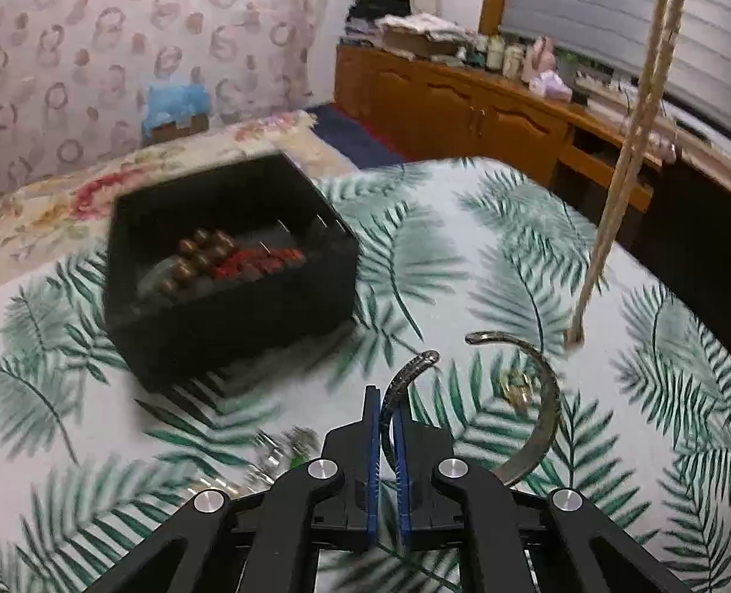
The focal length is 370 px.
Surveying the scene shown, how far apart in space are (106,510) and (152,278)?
0.151 meters

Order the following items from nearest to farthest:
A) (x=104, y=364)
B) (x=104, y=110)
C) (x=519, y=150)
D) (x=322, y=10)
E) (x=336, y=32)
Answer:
1. (x=104, y=364)
2. (x=519, y=150)
3. (x=104, y=110)
4. (x=322, y=10)
5. (x=336, y=32)

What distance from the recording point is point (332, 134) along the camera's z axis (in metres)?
1.180

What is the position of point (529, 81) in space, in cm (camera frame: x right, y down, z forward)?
(68.1, -92.7, 125.2)

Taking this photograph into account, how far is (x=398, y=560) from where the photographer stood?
0.121m

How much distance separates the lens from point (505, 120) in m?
1.203

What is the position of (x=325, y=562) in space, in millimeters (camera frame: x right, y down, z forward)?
(-18, 108, 119)

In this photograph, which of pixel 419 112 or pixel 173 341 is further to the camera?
pixel 419 112

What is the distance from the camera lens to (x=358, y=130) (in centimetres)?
119.3

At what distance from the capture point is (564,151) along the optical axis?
106.2cm

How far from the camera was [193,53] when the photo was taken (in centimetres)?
145.0

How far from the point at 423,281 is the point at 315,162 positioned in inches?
34.67

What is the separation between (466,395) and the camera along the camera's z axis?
18.3cm

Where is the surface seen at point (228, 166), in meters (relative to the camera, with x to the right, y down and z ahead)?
(-0.096, -0.091, 0.233)

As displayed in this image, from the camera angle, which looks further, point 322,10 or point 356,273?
point 322,10

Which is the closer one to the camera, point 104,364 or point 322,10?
point 104,364

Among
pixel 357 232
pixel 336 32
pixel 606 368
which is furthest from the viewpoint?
pixel 336 32

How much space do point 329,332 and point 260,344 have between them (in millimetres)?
41

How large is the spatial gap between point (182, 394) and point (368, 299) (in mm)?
124

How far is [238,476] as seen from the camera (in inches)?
5.64

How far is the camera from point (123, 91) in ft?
4.414

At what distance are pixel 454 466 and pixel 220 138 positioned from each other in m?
1.321

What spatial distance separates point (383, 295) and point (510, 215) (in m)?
0.170
